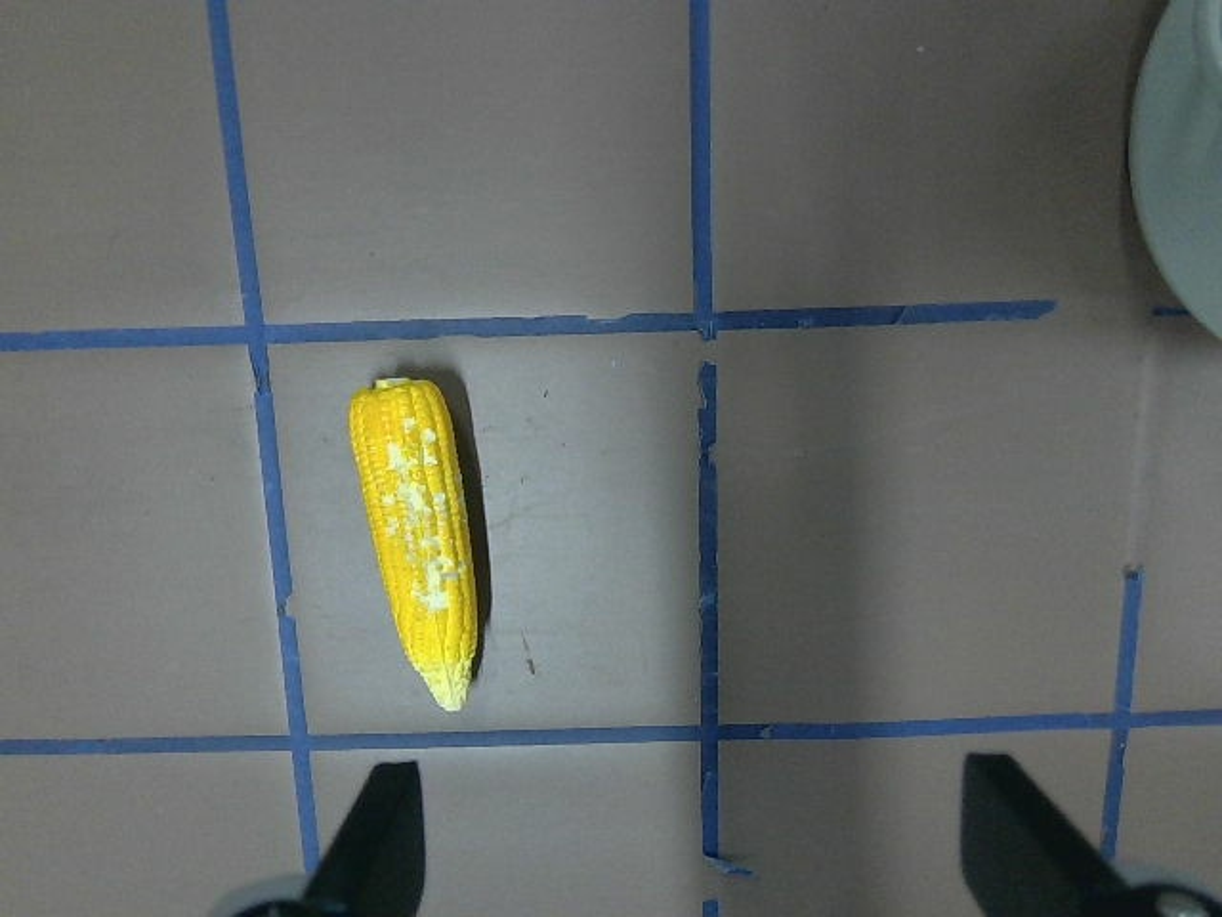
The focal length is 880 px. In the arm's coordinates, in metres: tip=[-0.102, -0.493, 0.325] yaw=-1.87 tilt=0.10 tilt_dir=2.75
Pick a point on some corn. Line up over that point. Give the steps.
Corn: at (401, 428)
Going straight down, the gripper lands at: (644, 446)
Offset right in the picture ≈ -0.123 m
Offset up in the picture ≈ 0.016 m
Picture right, in the arm's axes = (cos(yaw), sin(yaw)) = (cos(-1.87), sin(-1.87)) = (-0.295, -0.956)
Picture up, in the arm's axes = (-sin(yaw), cos(yaw)) = (0.956, -0.295)
Move = offset right × picture right + offset up × picture up = -0.123 × (-0.295, -0.956) + 0.016 × (0.956, -0.295) = (0.052, 0.113) m
Target = tip + move = (-0.102, -0.493) + (0.052, 0.113) = (-0.050, -0.380) m
Length of the move = √(0.052² + 0.113²) = 0.124 m
Lined up already (within 0.02 m)? 0.124 ≥ 0.02, so no
